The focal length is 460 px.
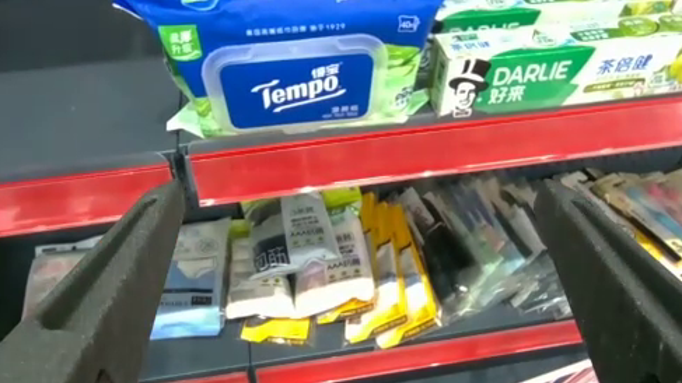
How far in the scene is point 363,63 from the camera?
0.290 m

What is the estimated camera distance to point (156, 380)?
0.624 m

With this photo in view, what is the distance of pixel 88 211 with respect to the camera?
335 mm

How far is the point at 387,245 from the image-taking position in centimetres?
69.1

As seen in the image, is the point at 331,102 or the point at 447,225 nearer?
the point at 331,102

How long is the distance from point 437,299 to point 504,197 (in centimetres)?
21.7

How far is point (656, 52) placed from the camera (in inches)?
13.96

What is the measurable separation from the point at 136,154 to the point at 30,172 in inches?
3.02

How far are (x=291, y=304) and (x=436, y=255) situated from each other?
0.225 m

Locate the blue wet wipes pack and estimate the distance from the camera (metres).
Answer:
(294, 45), 0.275 metres

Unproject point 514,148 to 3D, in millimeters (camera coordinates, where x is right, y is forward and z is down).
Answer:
(134, 366, -33)

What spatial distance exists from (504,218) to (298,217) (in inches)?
12.50

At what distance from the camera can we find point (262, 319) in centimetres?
66.0

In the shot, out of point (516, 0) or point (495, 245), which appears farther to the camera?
point (495, 245)

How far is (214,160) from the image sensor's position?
330 millimetres

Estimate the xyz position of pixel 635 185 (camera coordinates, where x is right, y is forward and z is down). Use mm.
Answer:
(490, 794, -9)

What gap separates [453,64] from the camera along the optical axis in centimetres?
32.0
